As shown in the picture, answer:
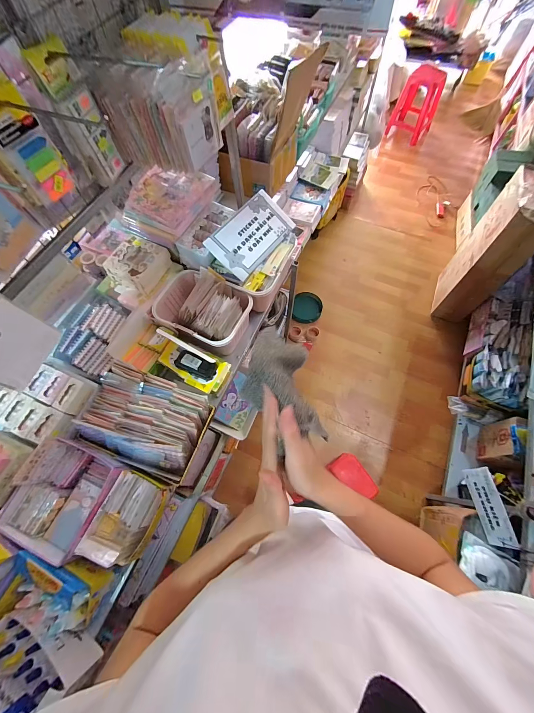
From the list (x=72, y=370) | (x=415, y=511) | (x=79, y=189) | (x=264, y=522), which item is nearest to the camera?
(x=264, y=522)

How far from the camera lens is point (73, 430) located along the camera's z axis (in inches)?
25.32

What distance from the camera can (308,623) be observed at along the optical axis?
217mm

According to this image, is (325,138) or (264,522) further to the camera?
(325,138)

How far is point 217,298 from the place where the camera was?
68.9cm

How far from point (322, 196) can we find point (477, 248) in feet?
3.088

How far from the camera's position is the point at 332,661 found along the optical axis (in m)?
0.190

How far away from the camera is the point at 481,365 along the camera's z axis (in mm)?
1461

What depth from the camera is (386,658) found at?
0.185 m

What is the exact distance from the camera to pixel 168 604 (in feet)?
1.106

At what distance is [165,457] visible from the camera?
600 mm

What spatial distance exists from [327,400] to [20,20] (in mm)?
1696

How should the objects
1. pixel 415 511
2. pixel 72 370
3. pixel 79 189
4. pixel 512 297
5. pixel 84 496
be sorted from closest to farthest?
pixel 79 189 < pixel 84 496 < pixel 72 370 < pixel 415 511 < pixel 512 297

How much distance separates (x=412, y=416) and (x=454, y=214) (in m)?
1.742

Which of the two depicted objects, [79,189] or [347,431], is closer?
[79,189]

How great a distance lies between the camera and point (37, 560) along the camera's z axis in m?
0.496

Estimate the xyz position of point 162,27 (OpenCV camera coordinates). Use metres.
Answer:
(-0.170, -0.533, 0.438)

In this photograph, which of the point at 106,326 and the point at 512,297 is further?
the point at 512,297

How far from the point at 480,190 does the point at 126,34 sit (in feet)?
7.995

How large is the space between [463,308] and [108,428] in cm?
196.6

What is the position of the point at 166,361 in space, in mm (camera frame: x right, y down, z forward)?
(-259, 13, 700)

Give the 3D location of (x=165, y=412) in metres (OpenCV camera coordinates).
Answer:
(-0.243, 0.133, 0.643)

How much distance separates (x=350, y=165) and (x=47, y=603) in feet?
8.482
